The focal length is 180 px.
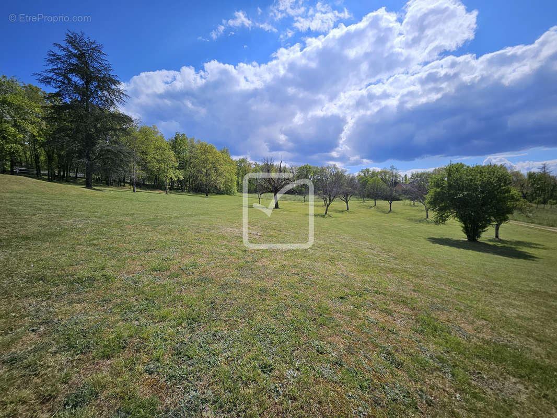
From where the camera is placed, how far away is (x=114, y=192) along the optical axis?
87.5 ft

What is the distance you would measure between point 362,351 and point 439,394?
3.97 feet

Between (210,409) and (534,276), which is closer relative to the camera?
(210,409)

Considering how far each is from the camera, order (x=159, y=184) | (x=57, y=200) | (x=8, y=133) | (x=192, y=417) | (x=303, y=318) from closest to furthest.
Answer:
(x=192, y=417) → (x=303, y=318) → (x=57, y=200) → (x=8, y=133) → (x=159, y=184)

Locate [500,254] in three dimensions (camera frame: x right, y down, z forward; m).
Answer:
(19.81, 4.08, 16.33)

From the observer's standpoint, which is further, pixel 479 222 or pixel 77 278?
pixel 479 222

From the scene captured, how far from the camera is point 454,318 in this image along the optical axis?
17.1ft

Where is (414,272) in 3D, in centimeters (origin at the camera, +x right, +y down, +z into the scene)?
(642, 301, 866)

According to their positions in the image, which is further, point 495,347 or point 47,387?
point 495,347

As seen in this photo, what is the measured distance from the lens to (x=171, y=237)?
9.38m

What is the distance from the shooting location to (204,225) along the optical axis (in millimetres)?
13180

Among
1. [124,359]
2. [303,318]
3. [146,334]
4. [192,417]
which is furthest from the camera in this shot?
[303,318]

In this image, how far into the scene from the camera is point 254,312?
4652 millimetres

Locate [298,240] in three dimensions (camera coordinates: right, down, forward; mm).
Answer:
(1348, 2139, 12578)

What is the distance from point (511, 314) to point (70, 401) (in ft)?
34.5

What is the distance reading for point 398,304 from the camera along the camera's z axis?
5656 mm

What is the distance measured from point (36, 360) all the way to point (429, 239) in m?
27.9

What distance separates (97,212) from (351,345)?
1579cm

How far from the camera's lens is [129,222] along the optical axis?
1090 centimetres

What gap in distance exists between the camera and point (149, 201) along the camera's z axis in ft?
70.1

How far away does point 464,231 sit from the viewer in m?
21.9

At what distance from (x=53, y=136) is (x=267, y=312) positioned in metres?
39.1

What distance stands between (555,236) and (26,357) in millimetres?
48280
